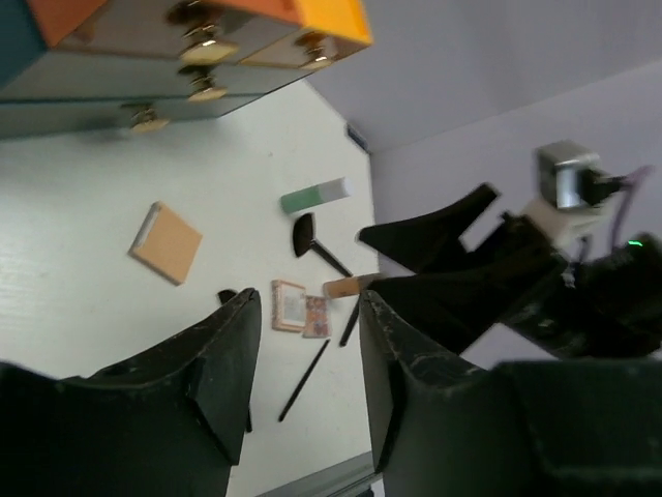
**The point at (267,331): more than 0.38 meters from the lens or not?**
Yep

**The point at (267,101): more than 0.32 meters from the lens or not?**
Yep

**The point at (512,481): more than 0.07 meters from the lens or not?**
Nope

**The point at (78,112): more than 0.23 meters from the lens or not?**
Yep

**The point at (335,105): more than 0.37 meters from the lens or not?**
Yep

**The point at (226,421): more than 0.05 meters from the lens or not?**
Yep

